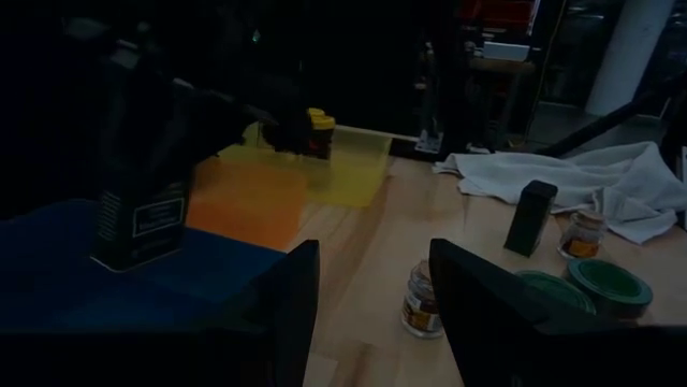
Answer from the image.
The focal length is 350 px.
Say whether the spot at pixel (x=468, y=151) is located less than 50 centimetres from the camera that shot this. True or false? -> false
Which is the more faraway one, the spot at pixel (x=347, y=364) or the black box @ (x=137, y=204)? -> the spot at pixel (x=347, y=364)
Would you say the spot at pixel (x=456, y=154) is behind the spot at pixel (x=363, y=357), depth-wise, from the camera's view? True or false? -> true
